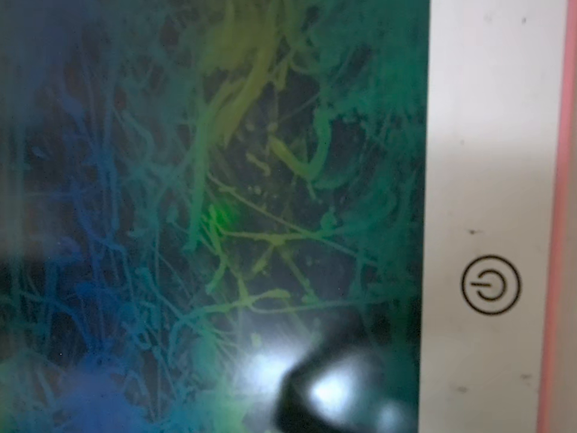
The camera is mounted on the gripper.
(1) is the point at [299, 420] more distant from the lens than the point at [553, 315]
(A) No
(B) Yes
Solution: B
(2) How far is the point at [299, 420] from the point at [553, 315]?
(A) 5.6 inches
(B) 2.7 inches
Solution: B
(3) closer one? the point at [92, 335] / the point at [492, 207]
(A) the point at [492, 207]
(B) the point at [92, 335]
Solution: A
